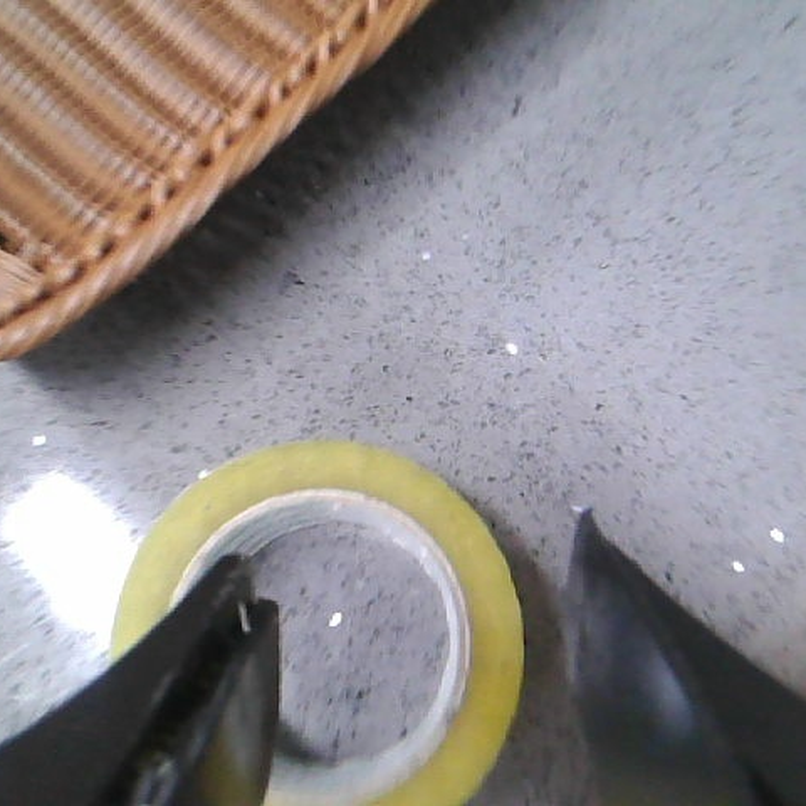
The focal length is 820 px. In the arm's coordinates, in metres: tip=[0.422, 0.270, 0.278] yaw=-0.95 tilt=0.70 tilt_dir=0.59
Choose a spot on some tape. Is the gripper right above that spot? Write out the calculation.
Tape: at (277, 487)
Spot straight below the gripper: (407, 648)
Gap right in the picture ≈ -0.037 m
Gap up in the picture ≈ 0.041 m
Picture right, in the arm's axes = (cos(yaw), sin(yaw)) = (cos(-0.95), sin(-0.95)) = (0.582, -0.813)
Picture up, in the arm's axes = (-sin(yaw), cos(yaw)) = (0.813, 0.582)
Move = gap right · picture right + gap up · picture up = -0.037 · (0.582, -0.813) + 0.041 · (0.813, 0.582) = (0.012, 0.054) m
Target = tip + move = (0.422, 0.270) + (0.012, 0.054) = (0.434, 0.324) m
Distance to move = √(0.012² + 0.054²) = 0.055 m
Lined up (within 0.02 m)? 0.055 ≥ 0.02, so no
